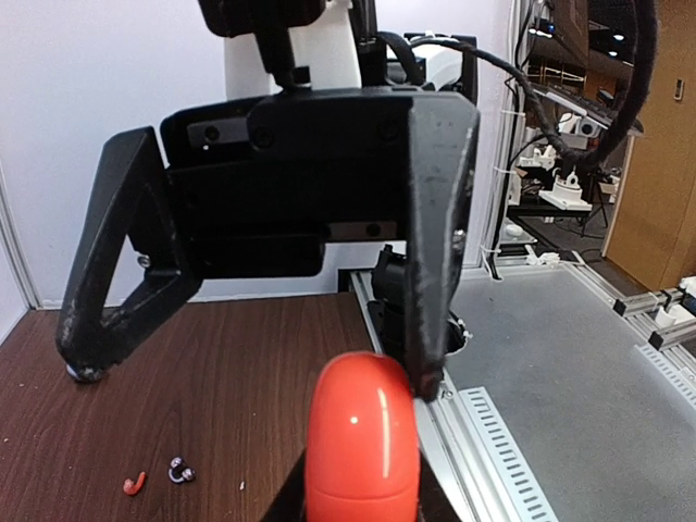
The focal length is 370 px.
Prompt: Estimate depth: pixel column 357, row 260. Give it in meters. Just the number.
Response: 0.719

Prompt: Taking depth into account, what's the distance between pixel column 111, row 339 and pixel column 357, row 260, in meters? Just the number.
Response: 0.645

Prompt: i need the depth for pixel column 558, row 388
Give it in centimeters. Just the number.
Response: 44.7

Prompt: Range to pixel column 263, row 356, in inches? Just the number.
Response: 20.0

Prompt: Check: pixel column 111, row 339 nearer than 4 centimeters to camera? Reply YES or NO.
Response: NO

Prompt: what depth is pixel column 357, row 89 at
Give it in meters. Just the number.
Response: 0.112

